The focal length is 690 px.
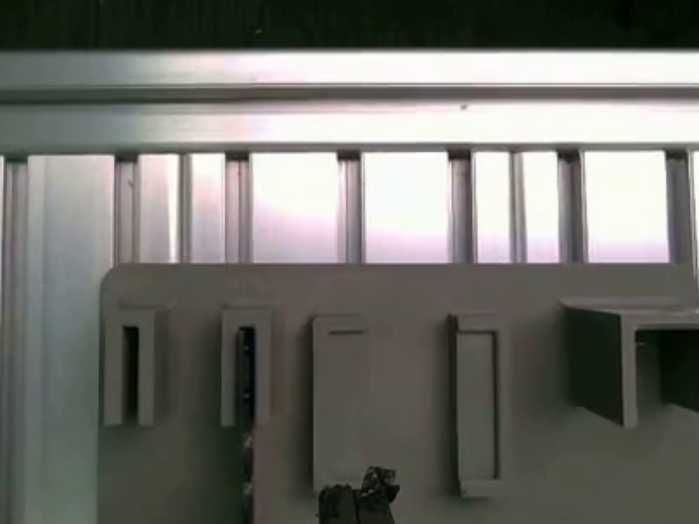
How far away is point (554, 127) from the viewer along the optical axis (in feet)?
0.817

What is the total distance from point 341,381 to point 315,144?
8.3 centimetres

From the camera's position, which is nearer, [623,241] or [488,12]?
[623,241]

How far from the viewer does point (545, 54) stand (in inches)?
9.75

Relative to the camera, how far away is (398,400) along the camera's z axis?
0.237 meters

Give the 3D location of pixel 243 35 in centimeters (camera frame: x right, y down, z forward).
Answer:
(-16.7, -35.6, 104.6)

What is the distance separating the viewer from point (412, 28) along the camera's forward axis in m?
1.067

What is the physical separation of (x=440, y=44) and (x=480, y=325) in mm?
921

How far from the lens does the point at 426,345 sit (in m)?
0.238

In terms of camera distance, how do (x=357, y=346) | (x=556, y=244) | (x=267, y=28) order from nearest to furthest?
(x=357, y=346) < (x=556, y=244) < (x=267, y=28)

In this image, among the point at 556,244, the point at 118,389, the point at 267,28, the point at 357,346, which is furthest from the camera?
the point at 267,28

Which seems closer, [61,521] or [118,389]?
[118,389]

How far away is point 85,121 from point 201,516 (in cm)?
14.2

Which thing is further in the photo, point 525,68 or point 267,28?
point 267,28

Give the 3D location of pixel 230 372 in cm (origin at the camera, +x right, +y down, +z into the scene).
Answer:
(-3.7, 3.4, 21.2)

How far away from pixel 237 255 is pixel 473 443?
0.332ft

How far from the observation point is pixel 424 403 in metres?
0.238

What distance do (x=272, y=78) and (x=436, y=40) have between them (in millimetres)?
891

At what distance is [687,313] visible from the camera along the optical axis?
0.209 m

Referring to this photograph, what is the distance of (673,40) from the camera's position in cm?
109.6

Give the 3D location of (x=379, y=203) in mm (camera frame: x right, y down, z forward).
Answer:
(11, -21, 244)

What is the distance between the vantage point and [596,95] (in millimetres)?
251

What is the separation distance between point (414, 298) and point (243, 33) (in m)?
0.910
